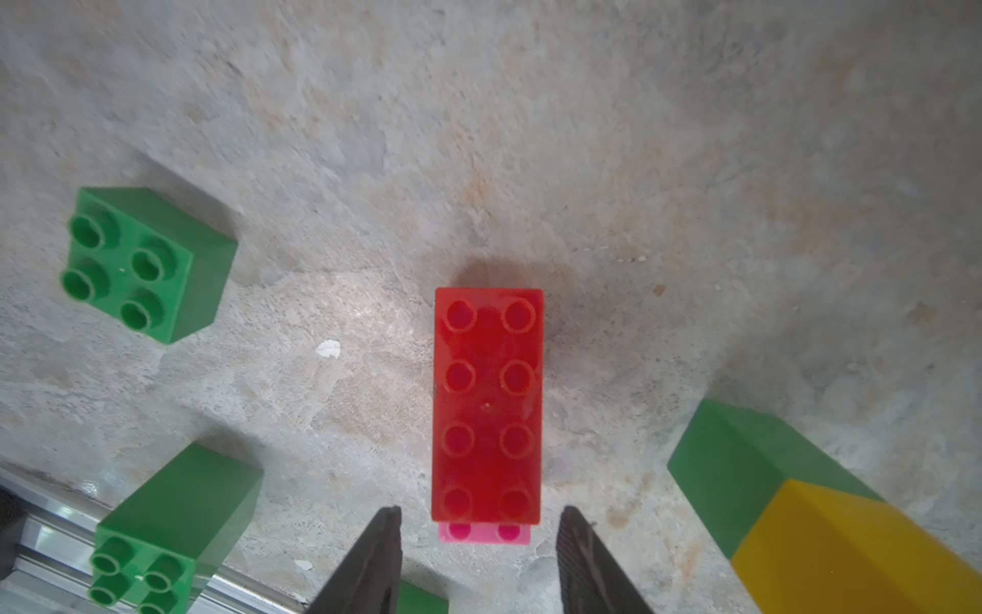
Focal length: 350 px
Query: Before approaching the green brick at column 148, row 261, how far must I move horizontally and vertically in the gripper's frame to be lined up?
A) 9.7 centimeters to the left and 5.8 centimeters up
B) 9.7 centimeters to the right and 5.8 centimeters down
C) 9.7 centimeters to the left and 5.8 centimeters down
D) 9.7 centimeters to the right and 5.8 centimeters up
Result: A) 9.7 centimeters to the left and 5.8 centimeters up
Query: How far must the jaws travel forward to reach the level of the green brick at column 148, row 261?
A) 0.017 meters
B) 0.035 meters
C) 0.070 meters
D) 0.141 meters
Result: B) 0.035 meters
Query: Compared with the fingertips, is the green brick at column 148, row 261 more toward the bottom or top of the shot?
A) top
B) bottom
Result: A) top
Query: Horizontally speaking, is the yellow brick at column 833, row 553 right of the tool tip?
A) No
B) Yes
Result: B) Yes
